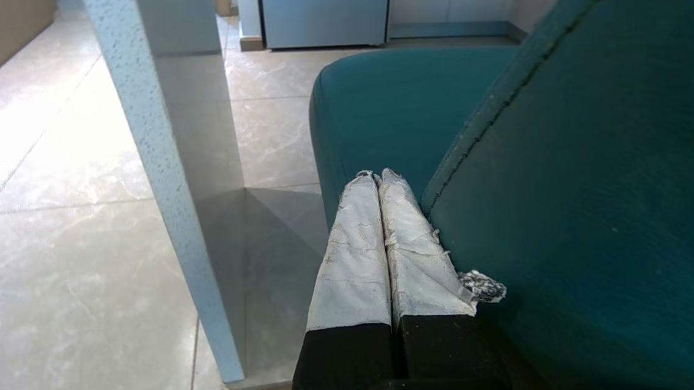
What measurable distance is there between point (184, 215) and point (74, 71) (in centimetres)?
185.6

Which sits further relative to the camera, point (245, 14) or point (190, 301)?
point (245, 14)

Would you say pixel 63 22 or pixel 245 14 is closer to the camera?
pixel 245 14

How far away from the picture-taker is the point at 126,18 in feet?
1.127

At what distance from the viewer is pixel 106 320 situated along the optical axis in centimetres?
85.8

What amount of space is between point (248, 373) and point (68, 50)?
2.128m

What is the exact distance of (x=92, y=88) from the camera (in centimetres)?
174.2

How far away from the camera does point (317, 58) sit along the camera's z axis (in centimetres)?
205.3

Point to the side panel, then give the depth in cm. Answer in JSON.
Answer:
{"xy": [151, 154], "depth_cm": 42.9}

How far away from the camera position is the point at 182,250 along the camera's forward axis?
1.709ft

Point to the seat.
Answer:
[392,99]

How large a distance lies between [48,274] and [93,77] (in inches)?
48.28

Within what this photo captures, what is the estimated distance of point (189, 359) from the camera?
0.796 meters

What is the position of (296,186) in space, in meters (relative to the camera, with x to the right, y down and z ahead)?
(-0.160, -0.026, 1.251)

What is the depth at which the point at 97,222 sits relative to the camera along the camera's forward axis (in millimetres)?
1097

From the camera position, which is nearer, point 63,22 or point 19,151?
point 19,151

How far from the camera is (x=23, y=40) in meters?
2.076

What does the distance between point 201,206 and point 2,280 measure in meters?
0.777

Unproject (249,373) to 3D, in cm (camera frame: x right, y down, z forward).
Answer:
(-19.4, 35.6, 78.2)
